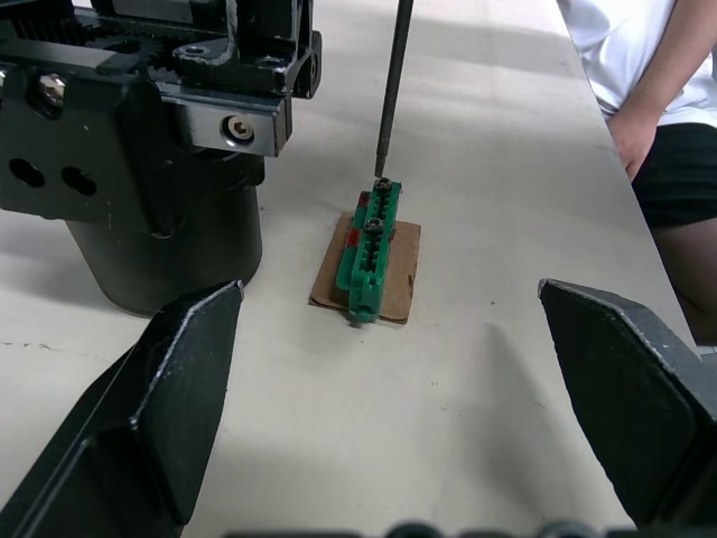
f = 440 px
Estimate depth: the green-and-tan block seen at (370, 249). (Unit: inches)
I'd estimate 5.0 in.
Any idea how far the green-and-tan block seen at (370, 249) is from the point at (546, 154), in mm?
Around 117 mm, point to point.
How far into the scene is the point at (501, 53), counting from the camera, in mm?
Around 287 mm.
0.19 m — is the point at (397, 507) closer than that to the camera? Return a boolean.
True
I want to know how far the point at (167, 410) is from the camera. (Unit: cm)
The camera is 6.4 cm from the point at (167, 410).
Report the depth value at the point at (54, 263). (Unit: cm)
Depth: 12.8 cm.
